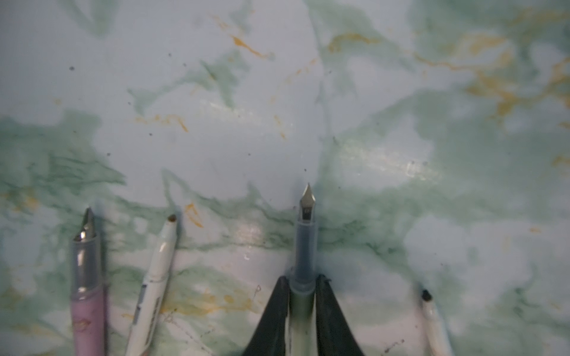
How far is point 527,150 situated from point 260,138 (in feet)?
0.34

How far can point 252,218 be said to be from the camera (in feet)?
0.30

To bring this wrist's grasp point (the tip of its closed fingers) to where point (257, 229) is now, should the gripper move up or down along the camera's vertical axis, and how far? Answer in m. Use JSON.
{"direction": "up", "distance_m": 0.026}

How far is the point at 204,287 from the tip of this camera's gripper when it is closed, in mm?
50

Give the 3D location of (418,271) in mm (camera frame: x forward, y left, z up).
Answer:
(92, -54, -43)

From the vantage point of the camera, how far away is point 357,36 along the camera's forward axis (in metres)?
0.07

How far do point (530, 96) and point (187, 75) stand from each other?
0.13 meters

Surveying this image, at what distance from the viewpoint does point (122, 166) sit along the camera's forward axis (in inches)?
3.54

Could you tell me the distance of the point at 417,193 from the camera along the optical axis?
0.08 metres

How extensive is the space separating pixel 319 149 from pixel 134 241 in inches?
3.99

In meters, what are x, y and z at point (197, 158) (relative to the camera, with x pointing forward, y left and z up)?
(0.087, 0.045, 0.006)

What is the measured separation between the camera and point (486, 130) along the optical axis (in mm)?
76

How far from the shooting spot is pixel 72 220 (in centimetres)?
9.8

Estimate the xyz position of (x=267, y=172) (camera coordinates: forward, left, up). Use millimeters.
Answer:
(86, 14, 0)

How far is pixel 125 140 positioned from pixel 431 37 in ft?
0.42

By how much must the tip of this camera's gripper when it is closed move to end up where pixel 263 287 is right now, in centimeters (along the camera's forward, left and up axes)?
(0.5, 1.8, -0.4)

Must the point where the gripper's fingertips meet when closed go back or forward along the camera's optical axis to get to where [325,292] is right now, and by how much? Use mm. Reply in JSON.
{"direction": "back", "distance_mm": 17}

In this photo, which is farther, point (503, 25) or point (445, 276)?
point (445, 276)

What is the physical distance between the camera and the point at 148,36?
0.252ft

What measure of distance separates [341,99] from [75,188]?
5.06 inches

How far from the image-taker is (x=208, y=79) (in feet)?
0.26

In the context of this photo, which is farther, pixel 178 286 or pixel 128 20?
pixel 178 286

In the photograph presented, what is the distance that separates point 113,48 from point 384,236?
0.13m

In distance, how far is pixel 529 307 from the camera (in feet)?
0.30

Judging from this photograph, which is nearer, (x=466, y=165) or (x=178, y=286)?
(x=466, y=165)
